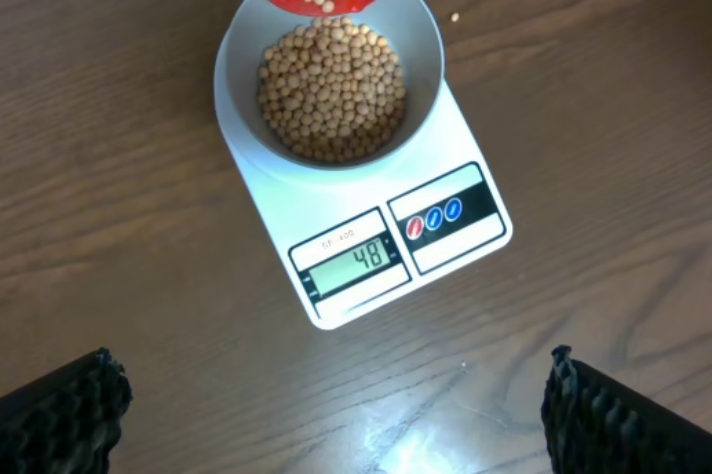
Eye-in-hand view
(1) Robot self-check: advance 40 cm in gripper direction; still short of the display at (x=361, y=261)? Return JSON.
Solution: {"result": false}
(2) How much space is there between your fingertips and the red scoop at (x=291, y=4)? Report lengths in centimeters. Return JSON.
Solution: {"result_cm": 18.7}
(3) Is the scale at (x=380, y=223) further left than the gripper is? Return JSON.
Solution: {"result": false}
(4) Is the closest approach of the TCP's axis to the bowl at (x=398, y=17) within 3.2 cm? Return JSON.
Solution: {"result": false}
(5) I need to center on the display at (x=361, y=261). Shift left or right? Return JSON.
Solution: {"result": "right"}
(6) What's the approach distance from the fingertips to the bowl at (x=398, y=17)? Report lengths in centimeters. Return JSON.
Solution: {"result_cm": 22.1}
